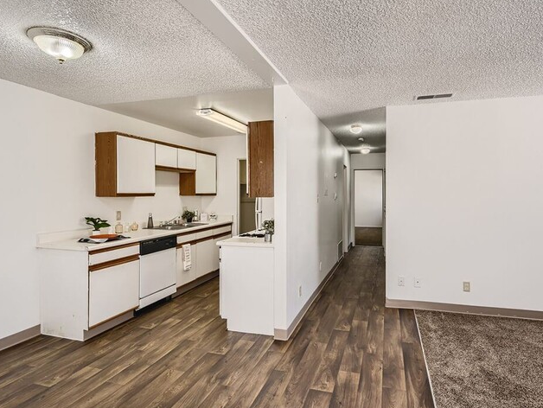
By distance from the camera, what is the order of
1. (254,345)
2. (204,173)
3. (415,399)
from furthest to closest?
1. (204,173)
2. (254,345)
3. (415,399)

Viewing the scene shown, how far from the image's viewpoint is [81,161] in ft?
12.9

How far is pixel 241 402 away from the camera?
229 cm

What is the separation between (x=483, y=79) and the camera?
317 cm

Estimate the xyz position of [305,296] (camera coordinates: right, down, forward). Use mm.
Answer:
(401, 1090, 4060)

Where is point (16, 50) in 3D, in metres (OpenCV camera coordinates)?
(-1.84, -1.11, 2.48)

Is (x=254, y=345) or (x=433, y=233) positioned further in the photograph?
(x=433, y=233)

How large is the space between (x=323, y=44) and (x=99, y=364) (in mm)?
3017

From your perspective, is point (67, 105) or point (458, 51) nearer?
point (458, 51)

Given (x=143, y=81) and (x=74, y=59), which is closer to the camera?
(x=74, y=59)

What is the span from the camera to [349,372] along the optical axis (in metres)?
2.68

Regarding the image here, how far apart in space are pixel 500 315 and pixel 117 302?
4.16 m

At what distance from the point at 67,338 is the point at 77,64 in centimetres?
251

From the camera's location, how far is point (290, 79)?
124 inches

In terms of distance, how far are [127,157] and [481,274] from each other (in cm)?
435

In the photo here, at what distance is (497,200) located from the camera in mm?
3887

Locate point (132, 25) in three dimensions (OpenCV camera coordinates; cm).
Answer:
(-85, -109, 210)

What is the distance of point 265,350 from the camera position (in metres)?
3.07

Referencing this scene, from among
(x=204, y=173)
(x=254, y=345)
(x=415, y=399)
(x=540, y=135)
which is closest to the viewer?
(x=415, y=399)

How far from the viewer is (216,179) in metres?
6.28

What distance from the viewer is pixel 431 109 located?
4.06 meters

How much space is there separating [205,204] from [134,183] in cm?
215

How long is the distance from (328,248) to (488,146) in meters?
2.60
